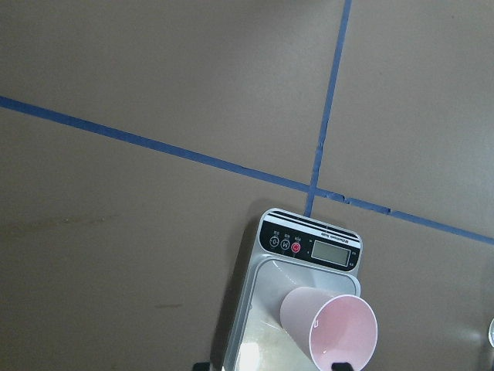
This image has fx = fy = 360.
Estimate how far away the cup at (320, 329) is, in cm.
36.4
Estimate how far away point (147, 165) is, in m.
0.395
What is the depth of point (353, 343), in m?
0.368
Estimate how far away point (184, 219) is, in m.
0.407
